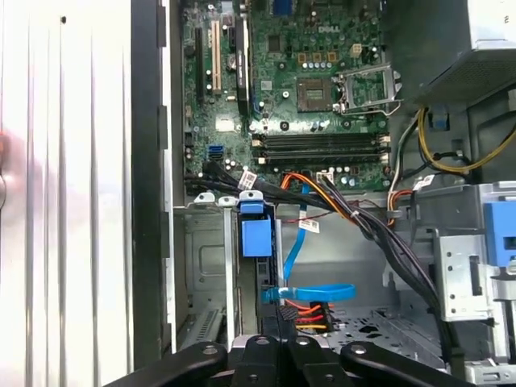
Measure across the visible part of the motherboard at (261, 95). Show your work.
True size ≈ 24.5 cm
Opposite edges: (185, 95), (395, 95)
Size in pixels = 395 - 185 = 210 px
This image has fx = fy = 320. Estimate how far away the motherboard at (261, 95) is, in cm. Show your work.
Depth = focal length · true size / size in pixels = 320 · 24.5 / 210 = 37.3 cm
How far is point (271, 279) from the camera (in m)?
0.233
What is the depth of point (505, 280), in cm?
22.5
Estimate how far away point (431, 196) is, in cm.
29.2
